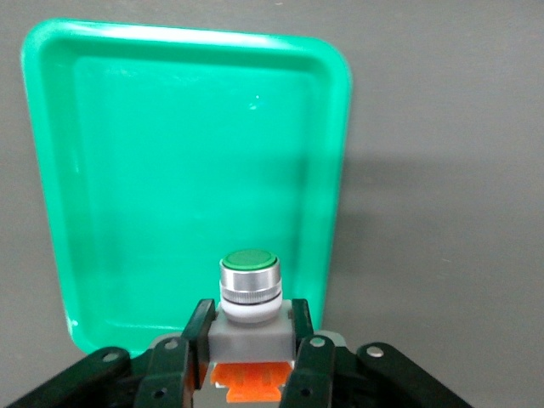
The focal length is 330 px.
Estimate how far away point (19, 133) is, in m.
0.304
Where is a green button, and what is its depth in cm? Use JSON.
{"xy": [248, 259], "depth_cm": 14.6}
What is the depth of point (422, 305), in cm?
37.6
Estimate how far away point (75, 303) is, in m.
0.334
